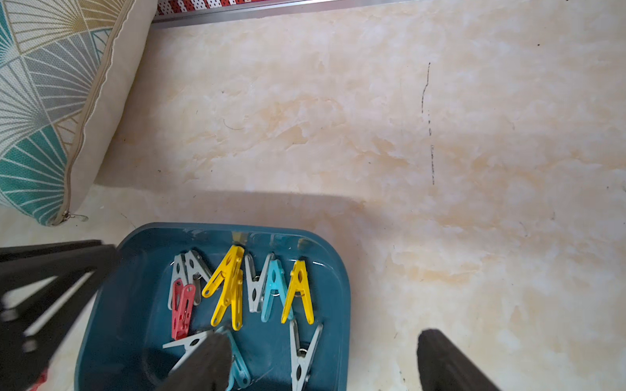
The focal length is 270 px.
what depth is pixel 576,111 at Estimated at 257 mm.
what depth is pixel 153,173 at Estimated at 384 mm.
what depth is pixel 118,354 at Estimated at 263 mm.
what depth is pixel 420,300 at Estimated at 238 mm.
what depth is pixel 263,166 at Estimated at 336 mm.
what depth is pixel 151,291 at Estimated at 301 mm.
